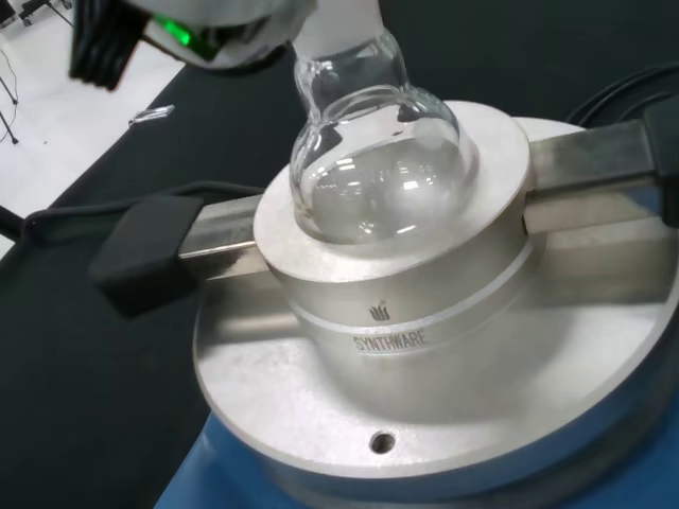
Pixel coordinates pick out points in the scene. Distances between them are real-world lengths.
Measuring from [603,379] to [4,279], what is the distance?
0.44 metres

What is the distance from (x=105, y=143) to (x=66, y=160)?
6.87 inches

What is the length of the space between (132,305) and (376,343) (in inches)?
3.18

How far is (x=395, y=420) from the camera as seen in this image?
0.503ft

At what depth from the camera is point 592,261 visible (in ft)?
0.55

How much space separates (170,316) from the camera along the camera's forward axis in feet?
1.22

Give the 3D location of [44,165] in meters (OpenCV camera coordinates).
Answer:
(-1.236, -0.372, 2.710)

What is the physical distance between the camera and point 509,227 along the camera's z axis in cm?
15.7

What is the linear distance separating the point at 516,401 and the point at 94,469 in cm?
22.9

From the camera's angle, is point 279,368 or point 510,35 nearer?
point 279,368

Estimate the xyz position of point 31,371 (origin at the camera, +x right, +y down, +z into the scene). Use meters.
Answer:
(-0.178, 0.067, 0.375)

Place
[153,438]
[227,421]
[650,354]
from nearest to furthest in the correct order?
[650,354]
[227,421]
[153,438]

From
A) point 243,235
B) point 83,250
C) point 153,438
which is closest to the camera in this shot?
point 243,235

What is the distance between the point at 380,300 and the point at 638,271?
0.06 m

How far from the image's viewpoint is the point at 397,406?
156 millimetres

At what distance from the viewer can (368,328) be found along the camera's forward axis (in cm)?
16.4

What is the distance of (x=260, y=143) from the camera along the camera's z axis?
49.6 cm

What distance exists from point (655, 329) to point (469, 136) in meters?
0.07

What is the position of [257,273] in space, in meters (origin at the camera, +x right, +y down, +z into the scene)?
(-0.026, 0.005, 0.195)

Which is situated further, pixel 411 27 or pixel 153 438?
pixel 411 27

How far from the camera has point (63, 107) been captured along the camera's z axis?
3181 millimetres

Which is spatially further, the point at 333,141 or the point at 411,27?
the point at 411,27

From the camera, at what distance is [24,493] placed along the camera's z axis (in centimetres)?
30.6
